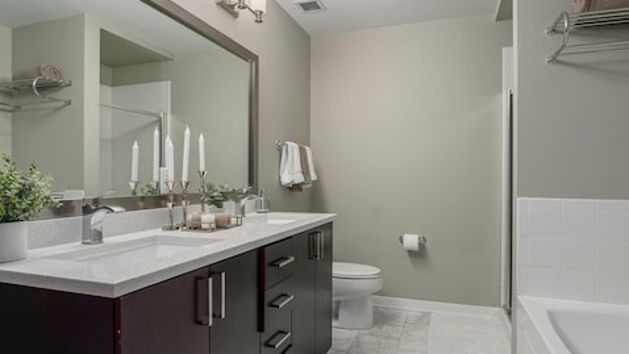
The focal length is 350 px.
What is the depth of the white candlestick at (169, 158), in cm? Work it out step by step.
Edge pixels: (169, 134), (169, 188)
Real span ≈ 24.9 cm
Apparent span = 188 − 134 = 54 px
Depth = focal length × real span / apparent span = 350 × 24.9 / 54 = 161.4 cm
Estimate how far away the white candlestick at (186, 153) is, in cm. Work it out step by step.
Edge pixels: (187, 125), (184, 188)
Real span ≈ 31.3 cm
Apparent span = √((187 − 184)² + (188 − 125)²) = 63 px
Depth = focal length × real span / apparent span = 350 × 31.3 / 63 = 173.9 cm
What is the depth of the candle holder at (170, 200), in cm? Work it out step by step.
Edge pixels: (170, 180), (170, 230)
Real span ≈ 22.6 cm
Apparent span = 230 − 180 = 50 px
Depth = focal length × real span / apparent span = 350 × 22.6 / 50 = 158.2 cm
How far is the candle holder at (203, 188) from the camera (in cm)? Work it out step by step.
Edge pixels: (202, 169), (203, 212)
Real span ≈ 21.5 cm
Apparent span = √((203 − 202)² + (212 − 169)²) = 43 px
Depth = focal length × real span / apparent span = 350 × 21.5 / 43 = 175.0 cm
